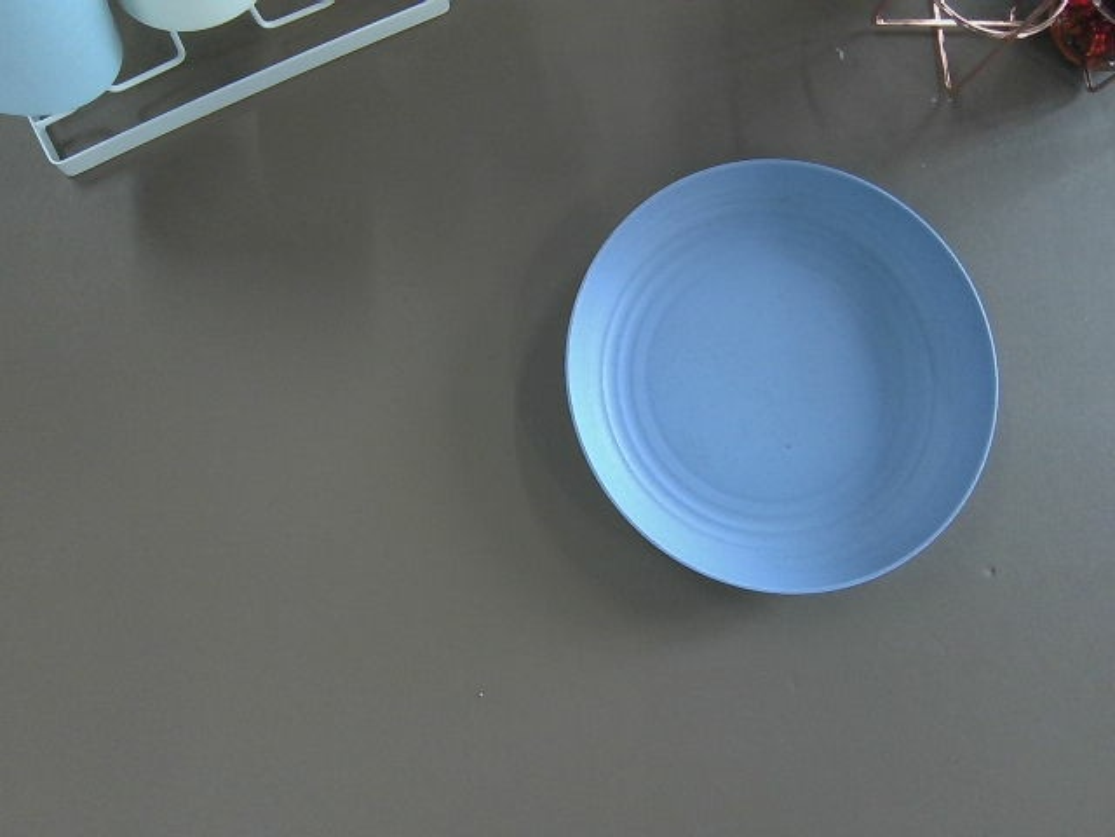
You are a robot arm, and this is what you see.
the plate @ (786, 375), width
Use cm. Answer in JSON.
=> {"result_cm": 22.8}
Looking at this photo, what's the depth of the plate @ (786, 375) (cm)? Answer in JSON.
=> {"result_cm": 43.8}
